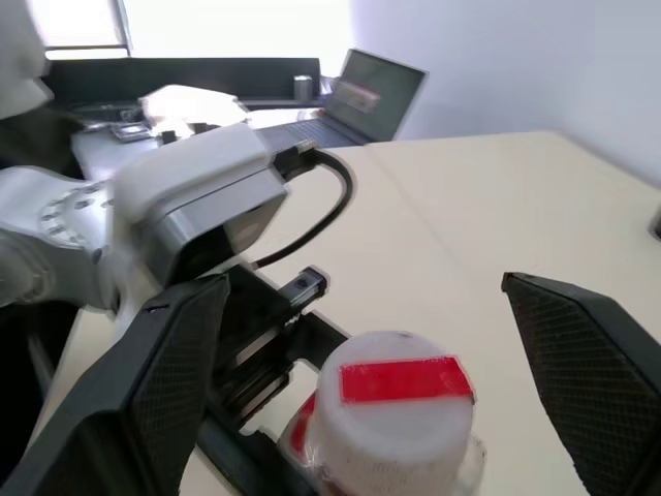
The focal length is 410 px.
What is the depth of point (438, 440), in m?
0.09
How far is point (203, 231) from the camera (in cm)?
11.0
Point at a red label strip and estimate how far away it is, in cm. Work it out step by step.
Pixel: (430, 377)
Edge pixels: (340, 383), (466, 377)
Size in the image = √((466 - 340)² + (383 - 377)²) = 126 px
Physical size ≈ 3.2 cm
Distance from the camera = focal length · physical size / size in the image = 410 · 3.2 / 126 = 10.4 cm
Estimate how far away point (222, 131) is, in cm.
12.4
